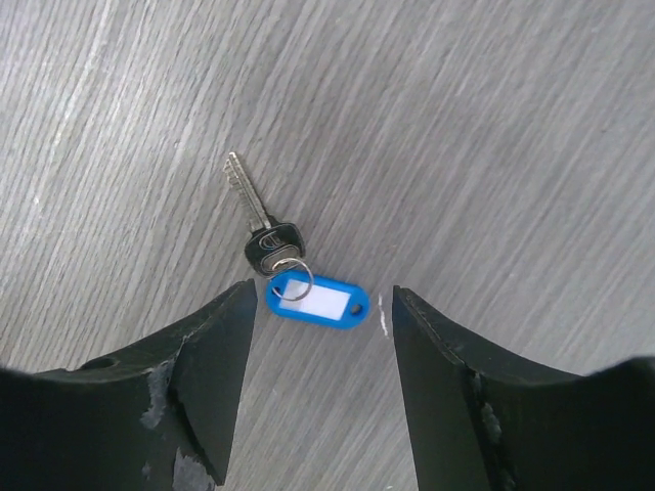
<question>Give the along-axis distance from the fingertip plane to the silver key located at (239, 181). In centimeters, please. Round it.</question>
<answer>4</answer>
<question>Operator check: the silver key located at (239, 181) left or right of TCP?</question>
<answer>left</answer>
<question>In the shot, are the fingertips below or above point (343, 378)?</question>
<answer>above</answer>
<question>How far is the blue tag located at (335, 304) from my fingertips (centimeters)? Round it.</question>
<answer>3</answer>
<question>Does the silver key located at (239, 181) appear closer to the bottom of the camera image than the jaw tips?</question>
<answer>no</answer>
